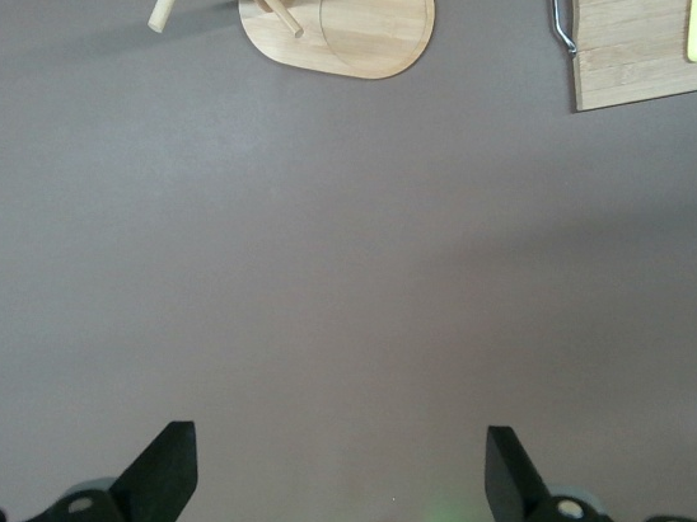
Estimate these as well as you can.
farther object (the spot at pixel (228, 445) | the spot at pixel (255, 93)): the spot at pixel (228, 445)
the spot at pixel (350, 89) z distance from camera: 58.0 cm
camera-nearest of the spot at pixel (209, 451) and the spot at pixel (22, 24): the spot at pixel (22, 24)
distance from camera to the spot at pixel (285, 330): 65.1 cm
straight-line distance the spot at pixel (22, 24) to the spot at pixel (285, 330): 46.9 cm
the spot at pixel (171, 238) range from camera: 63.0 cm
